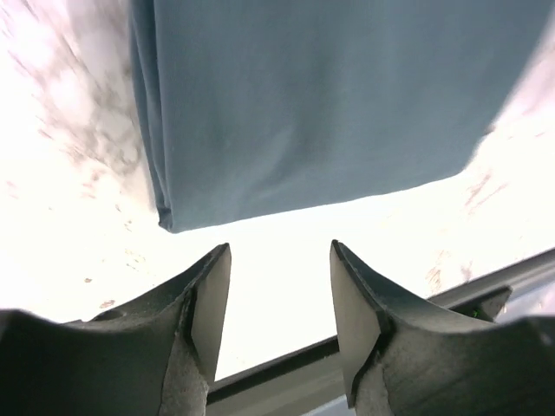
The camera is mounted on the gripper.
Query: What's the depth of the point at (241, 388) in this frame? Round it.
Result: Looks like 35 centimeters.
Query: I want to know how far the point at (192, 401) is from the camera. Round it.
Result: The camera is 9 centimeters from the point at (192, 401).
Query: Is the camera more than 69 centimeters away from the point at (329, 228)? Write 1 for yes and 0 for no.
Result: 0
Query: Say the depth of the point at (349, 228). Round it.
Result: It's 29 centimeters away.
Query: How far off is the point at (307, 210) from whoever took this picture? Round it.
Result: Around 26 centimeters.
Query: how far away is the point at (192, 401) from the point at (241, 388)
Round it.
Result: Around 30 centimeters, point to point.
